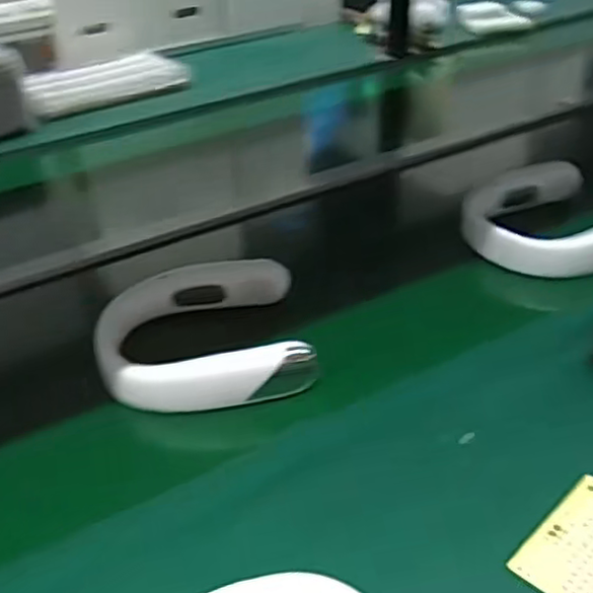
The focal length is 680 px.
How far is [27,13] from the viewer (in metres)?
1.59

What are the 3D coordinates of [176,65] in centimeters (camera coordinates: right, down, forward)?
(-24.7, -47.0, 142.3)

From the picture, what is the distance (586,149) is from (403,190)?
0.54 metres

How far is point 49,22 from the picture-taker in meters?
1.52

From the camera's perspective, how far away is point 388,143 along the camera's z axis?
176.5 centimetres

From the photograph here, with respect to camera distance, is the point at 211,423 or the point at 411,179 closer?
the point at 211,423

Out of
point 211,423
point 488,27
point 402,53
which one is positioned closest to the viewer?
point 211,423

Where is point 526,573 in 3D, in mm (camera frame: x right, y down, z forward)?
(155, 187, 460)

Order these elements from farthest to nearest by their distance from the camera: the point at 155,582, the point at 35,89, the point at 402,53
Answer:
the point at 402,53
the point at 35,89
the point at 155,582

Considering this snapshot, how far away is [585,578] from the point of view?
17.98 inches

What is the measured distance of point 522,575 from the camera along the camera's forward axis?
1.507 feet

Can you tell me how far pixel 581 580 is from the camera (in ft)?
1.49

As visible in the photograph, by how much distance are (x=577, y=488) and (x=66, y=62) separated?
1446mm

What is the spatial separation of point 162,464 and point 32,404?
4.622ft

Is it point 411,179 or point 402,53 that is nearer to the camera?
point 402,53

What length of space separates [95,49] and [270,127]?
1.671 feet

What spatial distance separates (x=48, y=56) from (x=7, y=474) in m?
1.26

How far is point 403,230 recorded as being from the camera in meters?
1.89

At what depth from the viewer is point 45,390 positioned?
1.82 meters

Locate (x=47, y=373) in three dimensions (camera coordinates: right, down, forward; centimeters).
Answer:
(-68.1, 21.0, 180.2)

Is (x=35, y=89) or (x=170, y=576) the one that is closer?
(x=170, y=576)

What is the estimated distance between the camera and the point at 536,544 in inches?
18.78

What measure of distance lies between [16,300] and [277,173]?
79.5 cm
